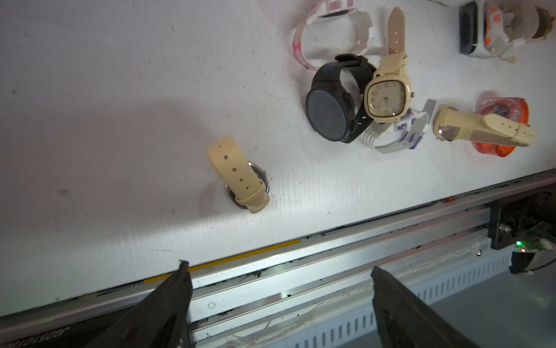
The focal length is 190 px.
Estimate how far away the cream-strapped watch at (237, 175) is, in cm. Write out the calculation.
Actual size ≈ 1.8 cm
Edge pixels: (225, 186), (252, 163)
Apparent size = √((252 − 225)² + (186 − 163)²) = 35 px
Distance = focal length × actual size / apparent size = 190 × 1.8 / 35 = 9.8 cm
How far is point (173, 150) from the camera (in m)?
0.15
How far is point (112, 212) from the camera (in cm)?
14.2
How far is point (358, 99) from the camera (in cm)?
18.8
